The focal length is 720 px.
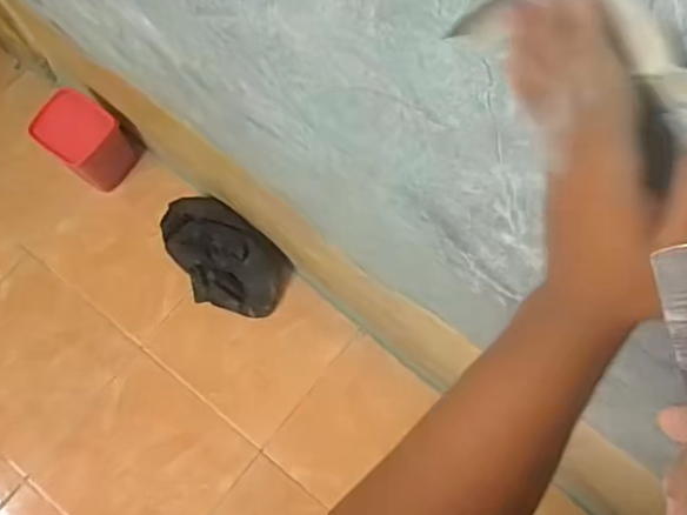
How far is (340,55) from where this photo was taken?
50.2cm

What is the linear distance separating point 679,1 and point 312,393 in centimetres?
115.1

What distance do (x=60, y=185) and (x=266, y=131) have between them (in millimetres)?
817

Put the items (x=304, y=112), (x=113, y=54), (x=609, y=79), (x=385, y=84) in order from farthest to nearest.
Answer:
1. (x=113, y=54)
2. (x=304, y=112)
3. (x=385, y=84)
4. (x=609, y=79)

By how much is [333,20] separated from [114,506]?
3.679 feet

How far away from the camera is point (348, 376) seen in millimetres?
1337

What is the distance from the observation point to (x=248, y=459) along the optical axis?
52.42 inches

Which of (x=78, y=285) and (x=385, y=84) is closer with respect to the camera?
(x=385, y=84)

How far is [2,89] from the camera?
60.92 inches

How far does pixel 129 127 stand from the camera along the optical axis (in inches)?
56.47

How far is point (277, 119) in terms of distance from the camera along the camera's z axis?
72.3 cm

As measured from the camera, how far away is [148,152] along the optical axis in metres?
1.47

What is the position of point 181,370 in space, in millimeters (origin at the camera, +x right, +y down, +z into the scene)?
(-305, 214, 1375)

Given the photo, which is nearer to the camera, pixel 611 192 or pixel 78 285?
pixel 611 192

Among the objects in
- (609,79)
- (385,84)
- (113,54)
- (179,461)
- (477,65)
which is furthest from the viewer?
(179,461)

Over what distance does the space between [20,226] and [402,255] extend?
93.9 centimetres

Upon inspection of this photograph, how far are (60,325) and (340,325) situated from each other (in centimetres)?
52.7

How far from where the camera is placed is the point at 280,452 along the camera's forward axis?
1.32m

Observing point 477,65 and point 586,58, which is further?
point 477,65

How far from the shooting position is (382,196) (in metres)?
0.69

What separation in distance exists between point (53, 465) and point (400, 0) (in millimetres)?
1208

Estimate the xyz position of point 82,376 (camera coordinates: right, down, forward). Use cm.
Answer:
(-48.4, 22.2, 136.3)

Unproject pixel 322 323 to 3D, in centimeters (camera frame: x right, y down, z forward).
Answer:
(-3.8, 12.5, 135.3)
